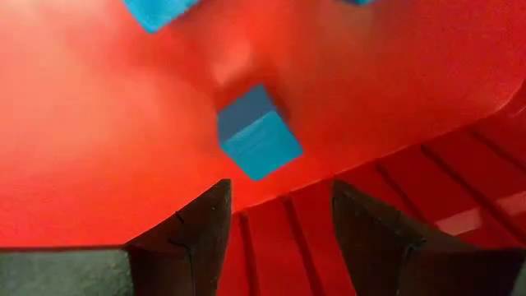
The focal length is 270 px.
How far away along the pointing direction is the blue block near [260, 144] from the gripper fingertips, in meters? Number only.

0.034

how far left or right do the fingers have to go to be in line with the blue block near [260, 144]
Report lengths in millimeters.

11 to the left

